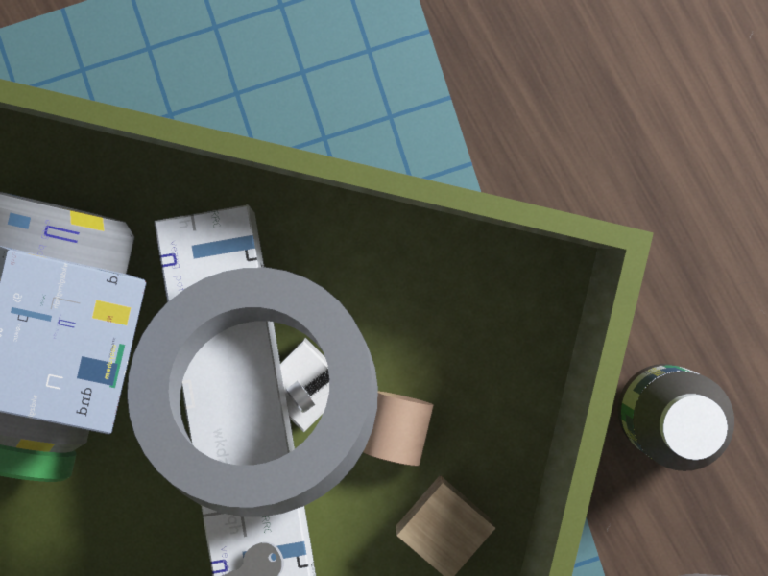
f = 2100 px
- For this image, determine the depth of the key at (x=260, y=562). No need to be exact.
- 100 centimeters
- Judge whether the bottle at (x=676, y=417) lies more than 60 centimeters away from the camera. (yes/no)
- Yes
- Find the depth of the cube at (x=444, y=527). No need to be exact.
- 105 centimeters
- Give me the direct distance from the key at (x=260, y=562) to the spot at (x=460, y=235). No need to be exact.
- 20 centimeters
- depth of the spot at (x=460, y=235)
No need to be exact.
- 108 centimeters
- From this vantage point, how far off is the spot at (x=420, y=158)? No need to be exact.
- 108 centimeters
